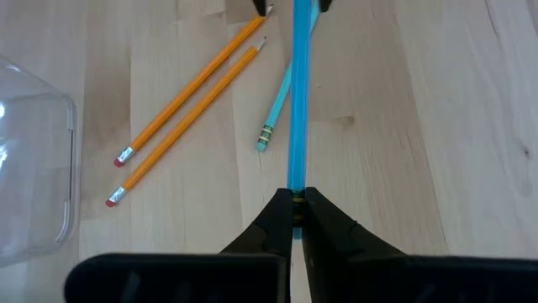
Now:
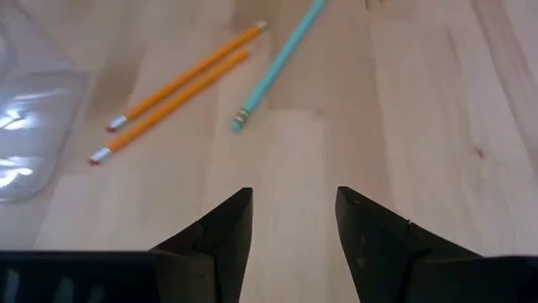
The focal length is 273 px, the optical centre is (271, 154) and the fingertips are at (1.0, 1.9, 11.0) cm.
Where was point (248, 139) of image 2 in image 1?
[275, 157]
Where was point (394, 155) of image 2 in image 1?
[437, 164]
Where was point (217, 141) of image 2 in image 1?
[241, 164]
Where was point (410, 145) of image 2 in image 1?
[453, 150]
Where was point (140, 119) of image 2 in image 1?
[149, 149]
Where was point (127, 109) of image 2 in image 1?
[131, 138]
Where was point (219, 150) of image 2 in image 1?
[247, 174]
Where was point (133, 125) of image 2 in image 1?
[142, 157]
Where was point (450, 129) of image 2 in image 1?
[494, 127]
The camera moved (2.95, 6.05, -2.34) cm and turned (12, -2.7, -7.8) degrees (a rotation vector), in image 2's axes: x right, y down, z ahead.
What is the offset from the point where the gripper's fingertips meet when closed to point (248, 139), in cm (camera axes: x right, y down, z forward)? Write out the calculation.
Match in image 1: (275, 157)
Lens distortion: small
Corrected for the turn = (275, 157) rotated by (-12, 2.7, 7.8) degrees = (284, 216)
Disparity in y = 216 - 139 = 77 px
Pixels from centre = 216 - 154 = 62 px
Depth = (focal length * move down - pixels from centre * move ahead) / disparity = (273 * 6.05 - 62 * (-2.34)) / 77 = (1651.65 - (-145.08)) / 77 = 1796.73 / 77 = 23.3 cm
Right of the camera = (x - centre x) * depth / focal length = (248 - 271) * 23.3 / 273 = -2.0 cm
Down from the camera = (y - centre y) * depth / focal length = (139 - 154) * 23.3 / 273 = -1.3 cm
Offset = (right, down, depth) - fingertips = (-2.0, -1.3, 23.3) - (1.0, 1.9, 11.0) = (-3.0, -3.2, 12.3) cm
Between the fingers? no
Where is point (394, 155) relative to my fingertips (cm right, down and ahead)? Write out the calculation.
Match in image 1: (437, 164)
Lens distortion: small
Corrected for the turn = (437, 164) rotated by (-12, 2.7, 7.8) degrees = (455, 249)
Disparity in y = 249 - 155 = 94 px
Pixels from centre = 249 - 154 = 95 px
Depth = (focal length * move down - pixels from centre * move ahead) / disparity = (273 * 6.05 - 95 * (-2.34)) / 94 = (1651.65 - (-222.3)) / 94 = 1873.95 / 94 = 19.9 cm
Right of the camera = (x - centre x) * depth / focal length = (394 - 271) * 19.9 / 273 = 9.0 cm
Down from the camera = (y - centre y) * depth / focal length = (155 - 154) * 19.9 / 273 = 0.1 cm
Offset = (right, down, depth) - fingertips = (9.0, 0.1, 19.9) - (1.0, 1.9, 11.0) = (8.0, -1.8, 8.9) cm
Between the fingers? no
